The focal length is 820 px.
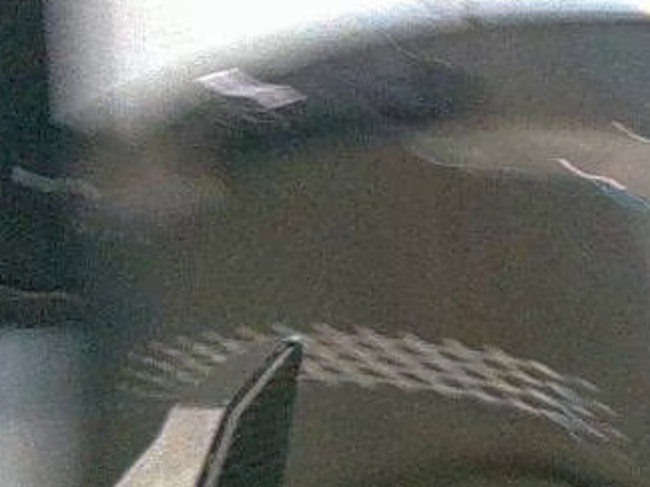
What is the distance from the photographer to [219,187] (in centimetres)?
41.6

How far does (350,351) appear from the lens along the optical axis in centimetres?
36.4

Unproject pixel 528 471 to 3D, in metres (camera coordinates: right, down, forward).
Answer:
(0.079, 0.089, 0.308)

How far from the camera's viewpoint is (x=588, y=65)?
0.287 meters

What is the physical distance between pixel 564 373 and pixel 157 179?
0.247m

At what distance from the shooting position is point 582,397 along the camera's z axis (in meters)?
0.289

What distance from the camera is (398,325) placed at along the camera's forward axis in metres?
0.346

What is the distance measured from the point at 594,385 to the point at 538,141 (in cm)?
9.3

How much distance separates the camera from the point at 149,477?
3.27 inches

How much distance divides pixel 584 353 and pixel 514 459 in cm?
5.5

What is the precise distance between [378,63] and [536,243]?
0.361 feet

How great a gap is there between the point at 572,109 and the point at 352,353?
14.6 cm

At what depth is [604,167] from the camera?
280 mm

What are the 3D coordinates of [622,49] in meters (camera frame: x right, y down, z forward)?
(0.106, -0.070, 0.279)

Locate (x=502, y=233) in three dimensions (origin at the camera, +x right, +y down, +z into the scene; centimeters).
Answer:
(6.9, -0.4, 30.9)

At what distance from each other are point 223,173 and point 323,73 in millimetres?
77

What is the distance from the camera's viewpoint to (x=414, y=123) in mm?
338

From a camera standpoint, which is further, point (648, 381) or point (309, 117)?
point (309, 117)

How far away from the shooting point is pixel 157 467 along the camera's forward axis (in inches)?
3.31

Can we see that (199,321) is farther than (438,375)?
Yes

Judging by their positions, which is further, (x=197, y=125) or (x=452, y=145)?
(x=197, y=125)
